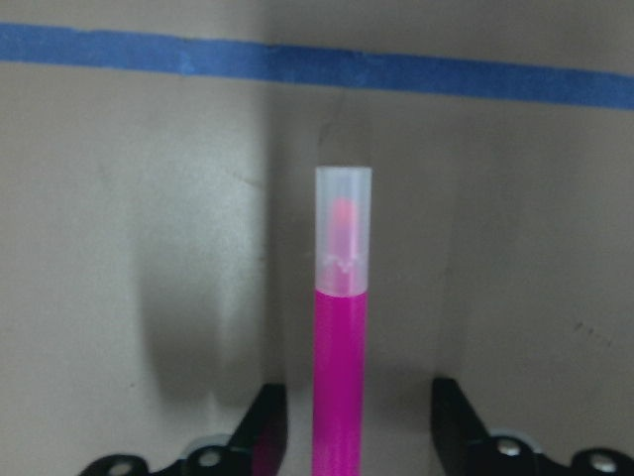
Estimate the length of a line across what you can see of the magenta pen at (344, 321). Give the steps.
Physical span ≈ 1.5 cm
Opposite edges: (315, 321), (364, 321)
Apparent span = 364 − 315 = 49 px
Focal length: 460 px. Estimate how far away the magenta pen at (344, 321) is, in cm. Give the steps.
Distance from the camera = focal length × physical span / apparent span = 460 × 1.5 / 49 = 14.1 cm
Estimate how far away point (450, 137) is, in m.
0.13
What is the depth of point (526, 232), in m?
0.14
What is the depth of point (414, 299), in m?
0.14
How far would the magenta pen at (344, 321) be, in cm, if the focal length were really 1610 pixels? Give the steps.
Distance from the camera = focal length × physical span / apparent span = 1610 × 1.5 / 49 = 49.3 cm
